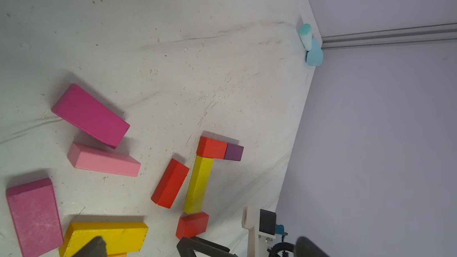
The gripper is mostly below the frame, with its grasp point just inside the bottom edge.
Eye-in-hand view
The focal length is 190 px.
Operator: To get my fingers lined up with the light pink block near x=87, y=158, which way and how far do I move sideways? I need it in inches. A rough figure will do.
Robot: Approximately 4 in to the left.
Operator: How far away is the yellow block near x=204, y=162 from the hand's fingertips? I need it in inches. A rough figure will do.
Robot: 8 in, roughly.
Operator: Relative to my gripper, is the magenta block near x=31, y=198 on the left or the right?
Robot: Easy: left.
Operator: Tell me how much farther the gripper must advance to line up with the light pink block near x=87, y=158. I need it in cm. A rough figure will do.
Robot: 8 cm forward.
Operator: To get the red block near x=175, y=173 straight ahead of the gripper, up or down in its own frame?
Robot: Move the gripper down.
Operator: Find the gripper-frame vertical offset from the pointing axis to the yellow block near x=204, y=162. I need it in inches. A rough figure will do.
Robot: It's 3 in down in the gripper's frame.
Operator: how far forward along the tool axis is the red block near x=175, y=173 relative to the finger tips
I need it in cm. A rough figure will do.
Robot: Approximately 15 cm.
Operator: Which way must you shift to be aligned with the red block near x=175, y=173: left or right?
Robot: Confirmed: left.
